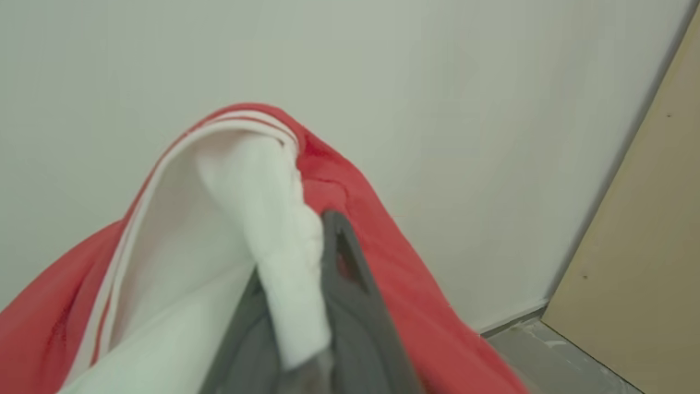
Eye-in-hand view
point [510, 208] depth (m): 1.046
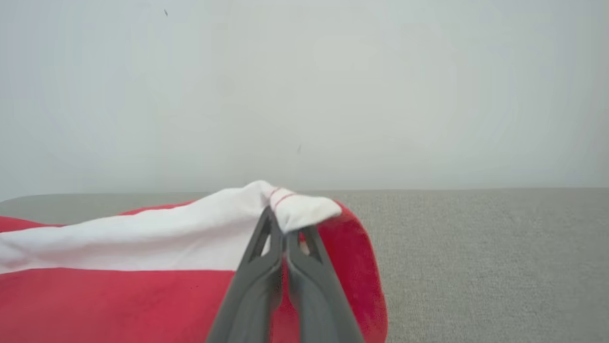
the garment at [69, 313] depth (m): 0.161
